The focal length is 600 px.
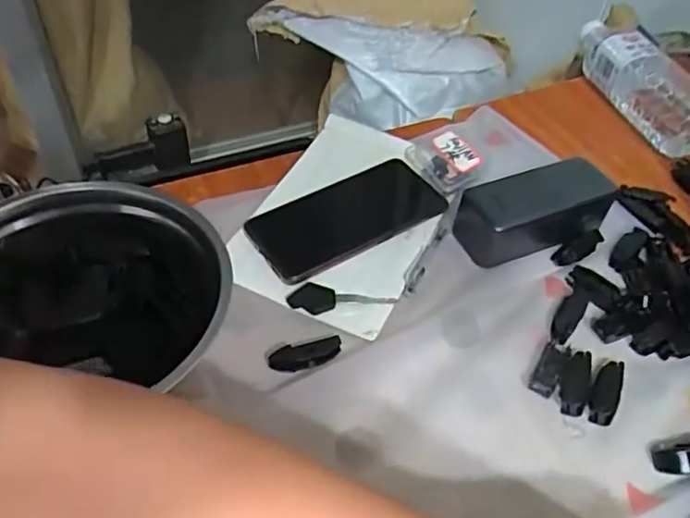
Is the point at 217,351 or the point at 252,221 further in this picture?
the point at 252,221

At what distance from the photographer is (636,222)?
0.518m

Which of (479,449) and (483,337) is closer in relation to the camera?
(479,449)

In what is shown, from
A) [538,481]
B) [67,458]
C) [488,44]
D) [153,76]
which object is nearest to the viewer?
[67,458]

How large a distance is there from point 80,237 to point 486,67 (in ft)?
2.820

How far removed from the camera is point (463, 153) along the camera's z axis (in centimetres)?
54.0

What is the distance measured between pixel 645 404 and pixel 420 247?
201mm

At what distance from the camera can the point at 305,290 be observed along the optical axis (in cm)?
46.3

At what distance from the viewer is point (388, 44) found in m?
1.097

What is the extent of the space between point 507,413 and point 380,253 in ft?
0.522

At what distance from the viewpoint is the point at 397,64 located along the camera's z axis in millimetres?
1095

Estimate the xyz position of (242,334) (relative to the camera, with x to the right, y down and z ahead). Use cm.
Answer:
(-7.4, 5.5, 43.7)

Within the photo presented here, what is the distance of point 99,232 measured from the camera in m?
0.455

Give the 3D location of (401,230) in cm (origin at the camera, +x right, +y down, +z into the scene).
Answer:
(4.8, -2.4, 50.8)

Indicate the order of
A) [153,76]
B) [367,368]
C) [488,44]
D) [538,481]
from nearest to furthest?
1. [538,481]
2. [367,368]
3. [488,44]
4. [153,76]

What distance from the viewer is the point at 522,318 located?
463 millimetres

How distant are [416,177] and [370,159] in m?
0.048

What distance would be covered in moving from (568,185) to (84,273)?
38.8 centimetres

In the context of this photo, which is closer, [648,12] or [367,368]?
[367,368]

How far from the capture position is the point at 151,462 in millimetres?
229

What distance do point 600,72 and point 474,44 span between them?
0.479 m

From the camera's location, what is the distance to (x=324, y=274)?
1.553 ft

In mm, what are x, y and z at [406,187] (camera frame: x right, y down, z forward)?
(54, -63, 528)
